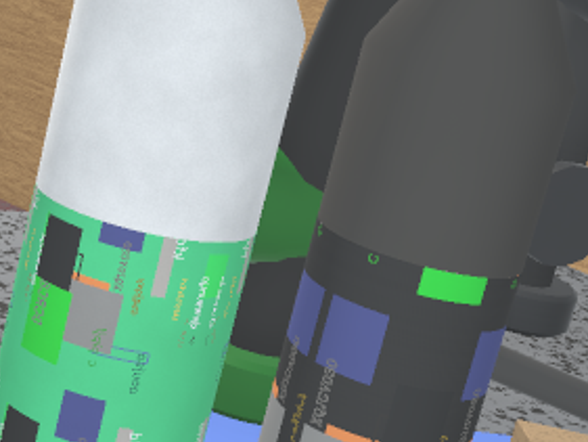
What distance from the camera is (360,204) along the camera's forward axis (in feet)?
1.80

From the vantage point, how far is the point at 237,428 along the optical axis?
747mm

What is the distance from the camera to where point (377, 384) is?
0.55 meters

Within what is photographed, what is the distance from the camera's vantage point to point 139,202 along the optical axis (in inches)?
18.89

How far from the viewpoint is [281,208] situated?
0.73 metres

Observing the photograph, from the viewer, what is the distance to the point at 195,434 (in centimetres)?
52.6

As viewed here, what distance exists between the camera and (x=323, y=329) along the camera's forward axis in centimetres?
56.1

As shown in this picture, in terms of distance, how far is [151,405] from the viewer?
0.50m

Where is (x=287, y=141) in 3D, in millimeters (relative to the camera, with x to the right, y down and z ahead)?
(-3, -43, 738)

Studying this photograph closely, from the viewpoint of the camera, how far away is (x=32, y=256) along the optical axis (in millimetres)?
504

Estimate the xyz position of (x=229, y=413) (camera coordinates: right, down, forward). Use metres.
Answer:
(-0.036, 0.107, 0.755)
